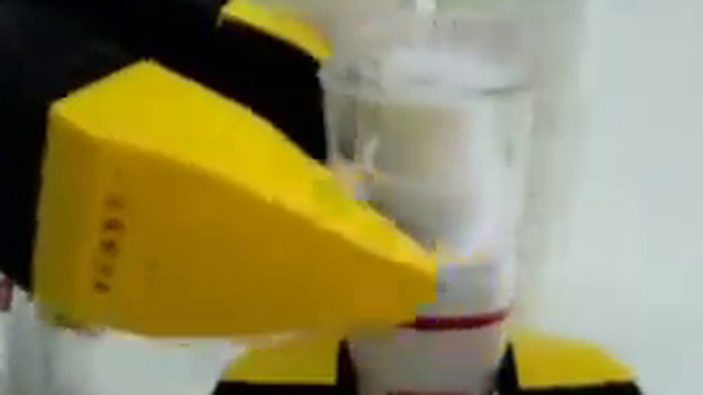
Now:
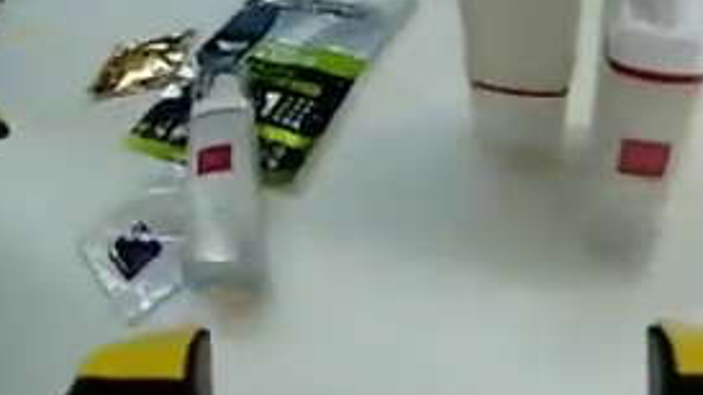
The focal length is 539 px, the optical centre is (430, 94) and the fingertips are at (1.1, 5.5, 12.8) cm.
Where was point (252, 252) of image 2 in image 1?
out of view
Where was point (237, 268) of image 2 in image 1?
out of view
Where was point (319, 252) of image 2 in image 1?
[127, 391]
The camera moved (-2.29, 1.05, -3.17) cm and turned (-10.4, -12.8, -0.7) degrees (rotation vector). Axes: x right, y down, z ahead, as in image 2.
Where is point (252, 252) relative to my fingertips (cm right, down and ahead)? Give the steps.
Same point in image 1: out of view, so can't triangulate
Depth by eye ~ 16.9 cm
Right of the camera ~ -6.0 cm
Down from the camera ~ 5.3 cm
From the fingertips = (right, down, depth) - fingertips = (-6.0, 5.3, 16.9) - (1.1, 5.5, 12.8) = (-7.1, -0.2, 4.1) cm
Between the fingers? no
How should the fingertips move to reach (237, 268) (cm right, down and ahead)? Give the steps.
Same point in image 1: out of view, so can't triangulate
Depth by eye ~ 16.2 cm
Right of the camera ~ -6.3 cm
Down from the camera ~ 5.7 cm
From the fingertips = (right, down, depth) - fingertips = (-6.3, 5.7, 16.2) - (1.1, 5.5, 12.8) = (-7.4, 0.2, 3.4) cm
Between the fingers? no
